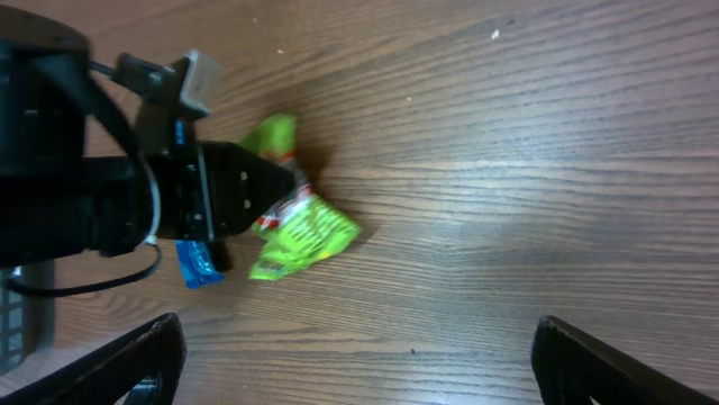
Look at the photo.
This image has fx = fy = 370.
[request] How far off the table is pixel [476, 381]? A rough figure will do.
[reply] 0 cm
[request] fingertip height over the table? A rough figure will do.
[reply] 24 cm
